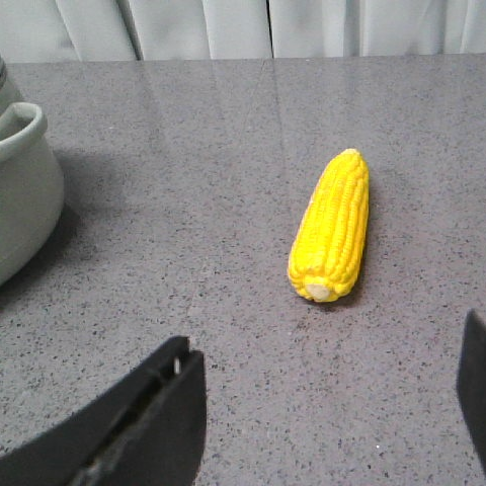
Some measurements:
Question: What depth does the camera see the corn at? Roughly is fine.
Answer: ~341 mm

